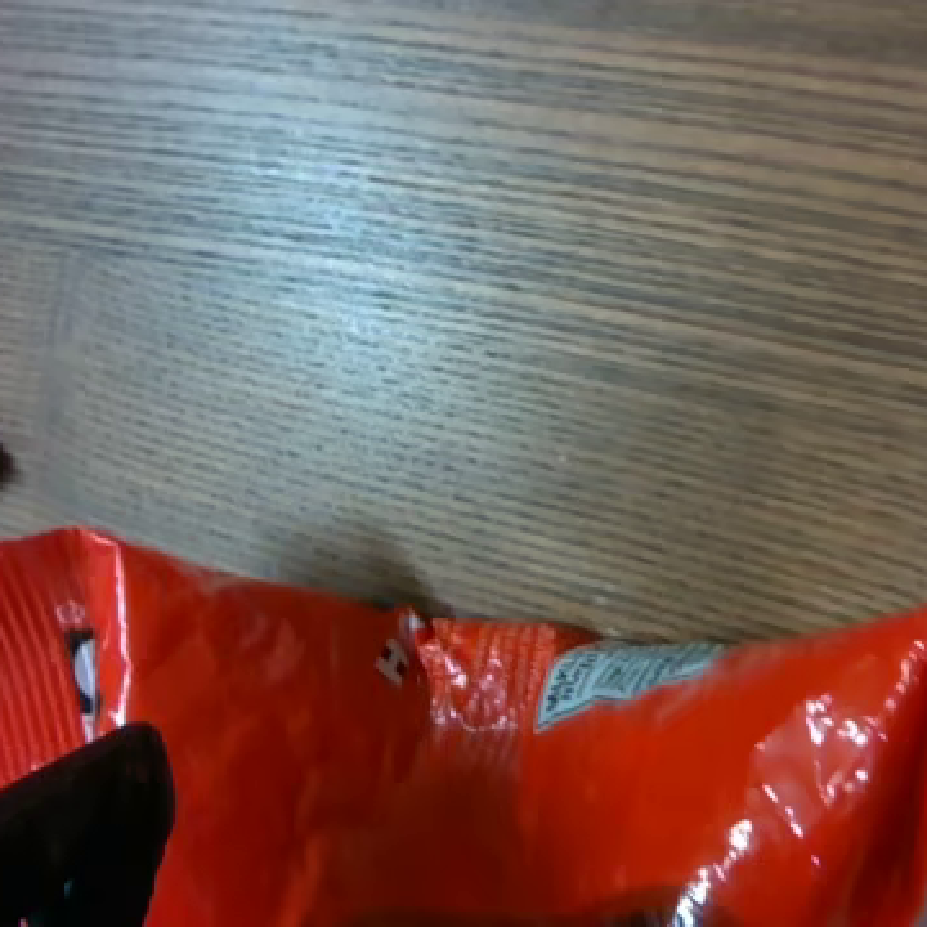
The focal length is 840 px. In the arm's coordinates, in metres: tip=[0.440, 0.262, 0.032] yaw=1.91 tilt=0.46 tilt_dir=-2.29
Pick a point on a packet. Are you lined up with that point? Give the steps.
Packet: pixel (444, 771)
Going straight down, the gripper lands at: (590, 735)
Error right in the image ≈ -0.024 m
Error up in the image ≈ -0.012 m
Image right, in the arm's axes = (cos(yaw), sin(yaw)) = (cos(1.91), sin(1.91)) = (-0.333, 0.943)
Image up, in the arm's axes = (-sin(yaw), cos(yaw)) = (-0.943, -0.333)
Move = error right * image right + error up * image up = -0.024 * (-0.333, 0.943) + (-0.012) * (-0.943, -0.333) = (0.019, -0.019) m
Target = tip + move = (0.440, 0.262) + (0.019, -0.019) = (0.459, 0.243) m
Distance to move = sqrt(0.019^2 + (-0.019)^2) = 0.027 m
Lined up (within 0.02 m)? 0.027 >= 0.02, so no
